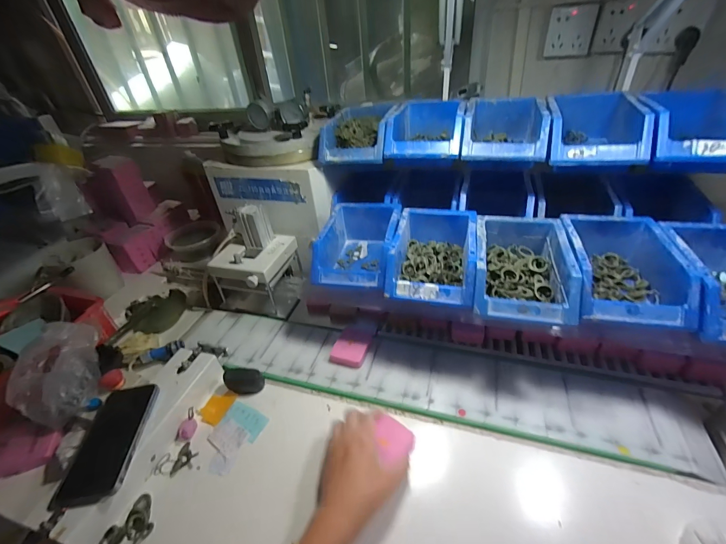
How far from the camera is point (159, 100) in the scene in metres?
1.252

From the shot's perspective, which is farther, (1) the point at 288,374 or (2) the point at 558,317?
(1) the point at 288,374

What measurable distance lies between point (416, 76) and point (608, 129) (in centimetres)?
72.7

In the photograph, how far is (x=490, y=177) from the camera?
67.7 cm

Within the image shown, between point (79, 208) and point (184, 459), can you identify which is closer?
point (184, 459)

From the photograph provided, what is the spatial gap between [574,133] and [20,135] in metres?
1.231

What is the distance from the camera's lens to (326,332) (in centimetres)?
60.1

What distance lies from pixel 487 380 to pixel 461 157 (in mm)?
347

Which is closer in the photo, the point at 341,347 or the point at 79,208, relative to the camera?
the point at 341,347

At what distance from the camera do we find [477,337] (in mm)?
554

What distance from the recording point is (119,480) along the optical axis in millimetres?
392

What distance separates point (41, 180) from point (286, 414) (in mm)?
912

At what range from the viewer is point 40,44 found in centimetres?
113.9

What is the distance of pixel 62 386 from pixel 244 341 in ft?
0.826

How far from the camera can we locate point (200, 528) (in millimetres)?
392

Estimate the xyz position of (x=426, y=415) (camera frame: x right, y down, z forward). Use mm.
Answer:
(89, 203, 468)

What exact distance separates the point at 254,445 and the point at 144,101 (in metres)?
1.432

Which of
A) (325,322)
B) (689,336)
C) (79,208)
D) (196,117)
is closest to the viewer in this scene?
(689,336)

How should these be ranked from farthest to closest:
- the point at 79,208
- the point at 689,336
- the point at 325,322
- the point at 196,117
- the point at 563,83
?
the point at 196,117 > the point at 79,208 > the point at 563,83 > the point at 325,322 > the point at 689,336

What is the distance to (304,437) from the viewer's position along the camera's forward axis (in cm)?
45.8

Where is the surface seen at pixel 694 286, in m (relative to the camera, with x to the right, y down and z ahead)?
(0.383, 0.017, 0.383)

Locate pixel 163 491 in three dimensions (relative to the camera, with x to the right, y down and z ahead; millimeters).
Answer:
(-255, 281, 424)

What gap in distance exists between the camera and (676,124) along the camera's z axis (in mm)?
556
